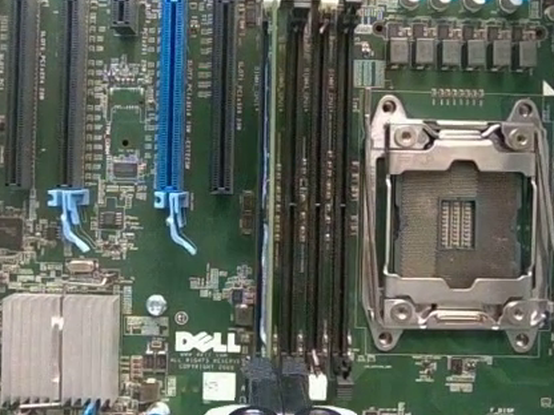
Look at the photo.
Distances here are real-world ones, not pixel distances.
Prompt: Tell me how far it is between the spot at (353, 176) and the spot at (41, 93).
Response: 13.2 centimeters

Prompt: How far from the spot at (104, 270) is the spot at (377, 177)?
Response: 11.7 centimeters

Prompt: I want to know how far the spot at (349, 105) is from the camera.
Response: 21.2 centimeters

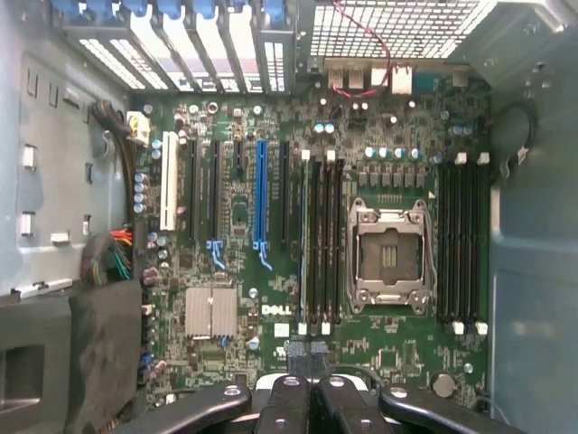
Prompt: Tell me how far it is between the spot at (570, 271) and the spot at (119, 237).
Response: 32.6 centimeters

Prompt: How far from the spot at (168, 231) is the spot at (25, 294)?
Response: 13.4 centimeters

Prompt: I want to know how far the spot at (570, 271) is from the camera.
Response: 23.0 centimeters

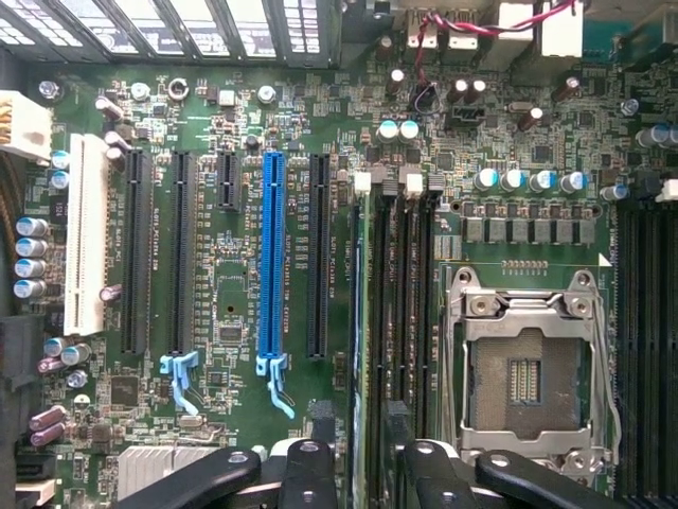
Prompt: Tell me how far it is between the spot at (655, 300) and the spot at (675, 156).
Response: 7.0 centimeters

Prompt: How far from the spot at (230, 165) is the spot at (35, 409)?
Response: 13.7 centimeters

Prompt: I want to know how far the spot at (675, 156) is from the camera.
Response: 19.7 centimeters

